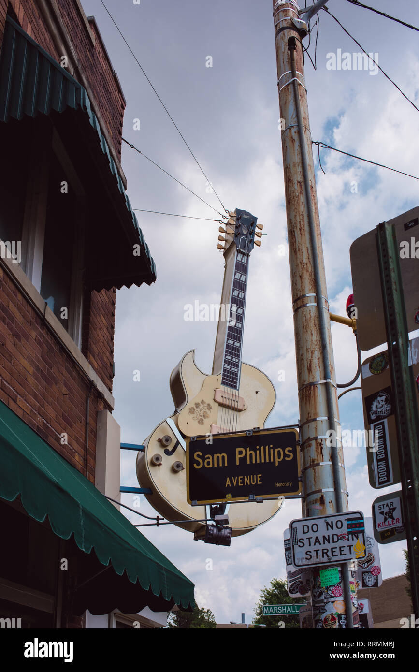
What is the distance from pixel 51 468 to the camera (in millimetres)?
4246

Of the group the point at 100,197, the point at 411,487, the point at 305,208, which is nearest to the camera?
the point at 411,487

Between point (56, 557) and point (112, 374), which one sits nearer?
point (56, 557)

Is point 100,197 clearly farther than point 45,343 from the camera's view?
Yes

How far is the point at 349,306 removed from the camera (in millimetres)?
8273

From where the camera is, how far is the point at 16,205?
5637mm

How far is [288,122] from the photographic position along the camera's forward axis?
5391 millimetres

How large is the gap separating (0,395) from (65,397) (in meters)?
1.43

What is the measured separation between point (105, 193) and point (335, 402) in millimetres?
3397

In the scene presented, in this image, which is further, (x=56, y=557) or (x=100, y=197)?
(x=100, y=197)

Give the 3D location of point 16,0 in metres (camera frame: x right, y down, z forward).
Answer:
(-1.66, -2.88, 5.46)

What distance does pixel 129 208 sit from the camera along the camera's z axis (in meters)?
6.50

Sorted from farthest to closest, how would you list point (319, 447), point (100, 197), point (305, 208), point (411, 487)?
point (100, 197)
point (305, 208)
point (319, 447)
point (411, 487)

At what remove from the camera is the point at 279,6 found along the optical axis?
5.85 metres

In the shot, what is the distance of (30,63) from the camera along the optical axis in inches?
196

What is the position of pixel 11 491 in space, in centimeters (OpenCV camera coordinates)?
(-99, 78, 319)

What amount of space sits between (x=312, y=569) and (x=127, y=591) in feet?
7.81

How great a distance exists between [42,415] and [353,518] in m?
2.71

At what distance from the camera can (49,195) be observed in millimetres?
6320

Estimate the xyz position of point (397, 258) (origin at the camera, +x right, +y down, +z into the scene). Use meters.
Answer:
(1.08, -0.44, 3.63)

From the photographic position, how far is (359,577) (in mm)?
9680

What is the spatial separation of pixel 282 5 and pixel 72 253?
128 inches

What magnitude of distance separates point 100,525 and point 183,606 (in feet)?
6.33
